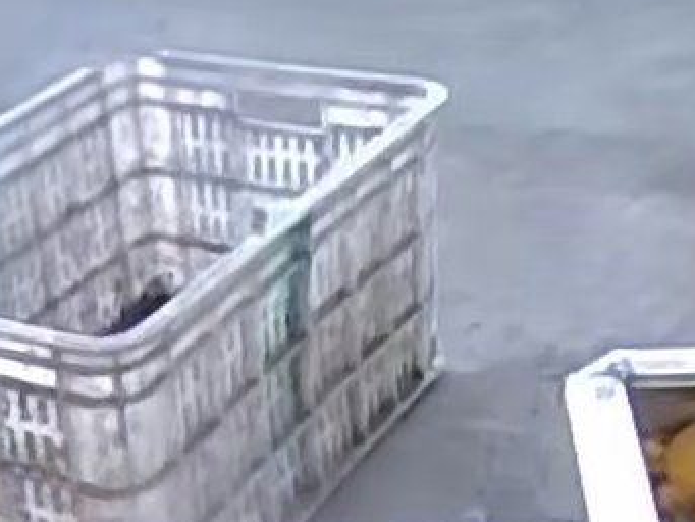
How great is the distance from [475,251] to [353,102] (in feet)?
1.015

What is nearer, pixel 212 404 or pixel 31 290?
pixel 212 404

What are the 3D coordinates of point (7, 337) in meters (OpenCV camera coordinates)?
(-0.235, 0.052, 1.068)

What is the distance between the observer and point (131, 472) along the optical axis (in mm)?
1081

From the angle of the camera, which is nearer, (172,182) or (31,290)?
(31,290)

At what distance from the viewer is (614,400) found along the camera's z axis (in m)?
0.580

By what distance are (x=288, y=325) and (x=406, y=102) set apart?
0.987 ft

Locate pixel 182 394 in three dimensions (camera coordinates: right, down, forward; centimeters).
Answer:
(-11.7, 9.4, 110.4)

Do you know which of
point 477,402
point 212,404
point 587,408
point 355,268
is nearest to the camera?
point 587,408

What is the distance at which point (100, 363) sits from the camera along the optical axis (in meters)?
1.044

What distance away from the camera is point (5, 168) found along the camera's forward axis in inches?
55.41

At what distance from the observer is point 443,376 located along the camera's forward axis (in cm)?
153.0

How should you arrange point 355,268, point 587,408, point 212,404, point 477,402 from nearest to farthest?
point 587,408
point 212,404
point 355,268
point 477,402

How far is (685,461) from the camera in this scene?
602 millimetres

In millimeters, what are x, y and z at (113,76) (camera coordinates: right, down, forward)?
(-238, -187, 1594)

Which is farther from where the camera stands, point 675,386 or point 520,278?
point 520,278

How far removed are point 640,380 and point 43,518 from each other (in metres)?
0.628

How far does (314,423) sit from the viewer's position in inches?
52.60

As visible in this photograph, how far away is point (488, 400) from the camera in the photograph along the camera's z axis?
1486 mm

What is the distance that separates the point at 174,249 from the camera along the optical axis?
5.406ft

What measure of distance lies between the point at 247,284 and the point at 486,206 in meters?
0.792

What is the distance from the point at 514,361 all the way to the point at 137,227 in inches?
16.46

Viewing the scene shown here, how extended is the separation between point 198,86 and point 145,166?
4.11 inches
